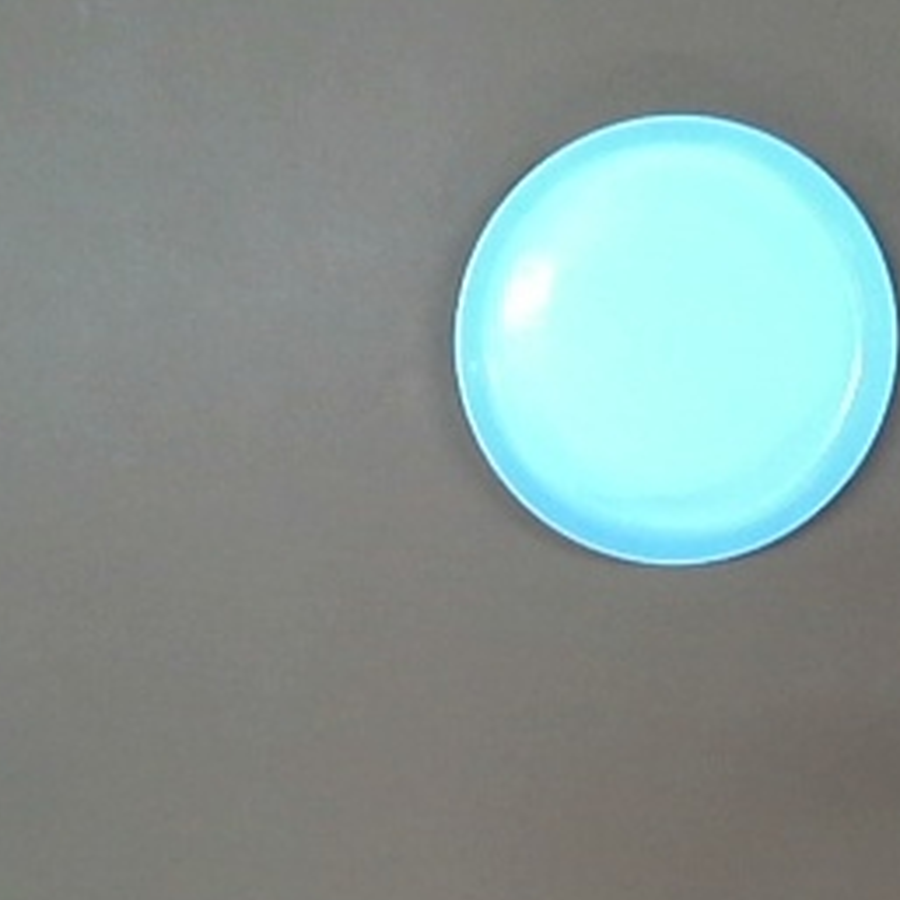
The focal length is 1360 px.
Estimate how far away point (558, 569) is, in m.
0.61
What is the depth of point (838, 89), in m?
0.57
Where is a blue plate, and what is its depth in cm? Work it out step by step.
Location: (674, 341)
Endpoints: (675, 117), (675, 562)
Apparent span = 562 - 117 = 445 px
Actual span ≈ 18.6 cm
Depth = focal length · actual span / apparent span = 1360 · 18.6 / 445 = 56.8 cm
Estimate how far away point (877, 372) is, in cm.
57.2
